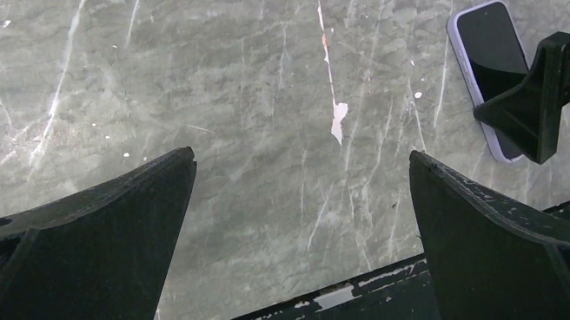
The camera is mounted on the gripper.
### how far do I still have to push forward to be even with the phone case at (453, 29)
Roughly 204 millimetres ahead of the tips.

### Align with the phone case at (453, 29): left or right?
My answer: right.

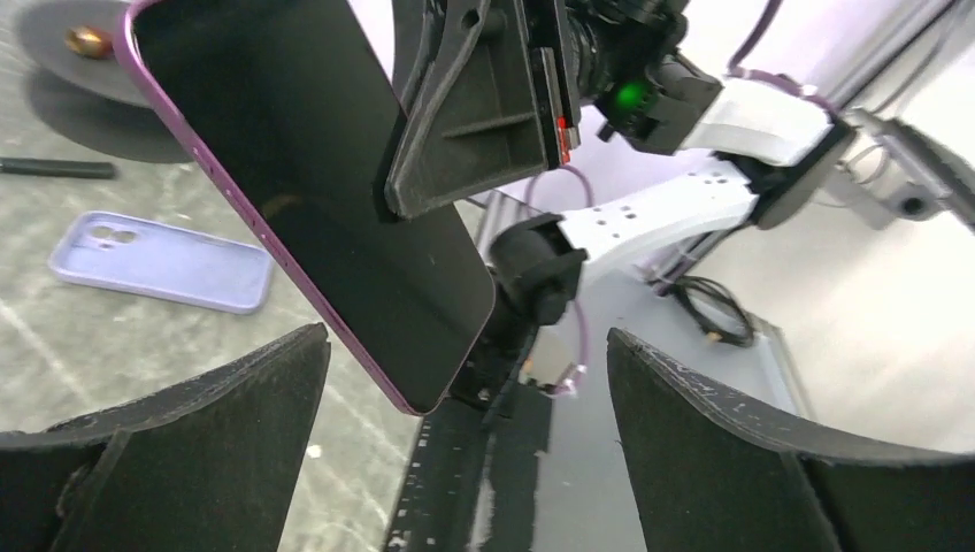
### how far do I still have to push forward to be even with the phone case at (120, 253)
Roughly 193 millimetres ahead of the tips.

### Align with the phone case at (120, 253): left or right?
My answer: left.

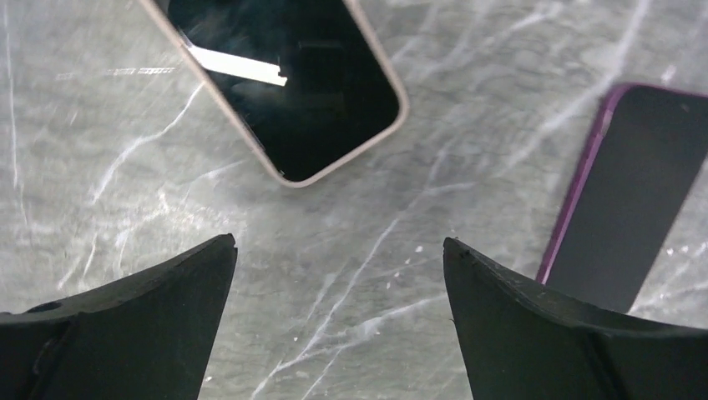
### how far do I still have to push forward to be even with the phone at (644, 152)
Roughly 70 millimetres ahead of the tips.

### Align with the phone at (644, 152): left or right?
My answer: right.

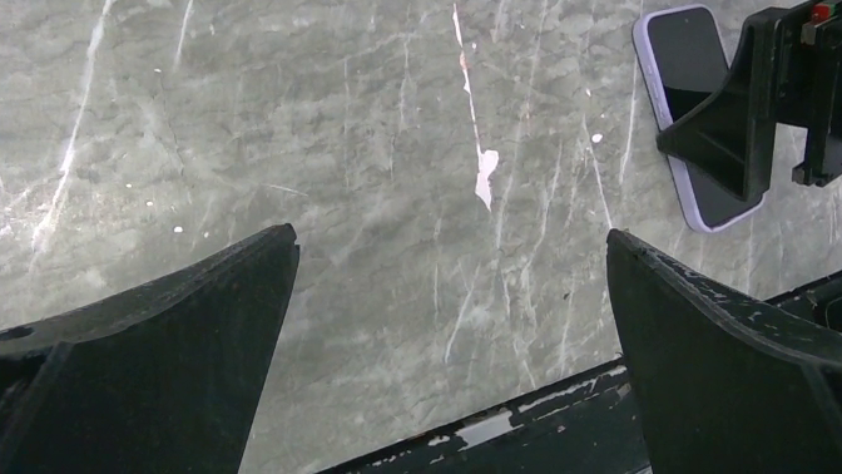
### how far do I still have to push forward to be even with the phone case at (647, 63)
Roughly 205 millimetres ahead of the tips.

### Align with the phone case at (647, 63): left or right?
My answer: right.

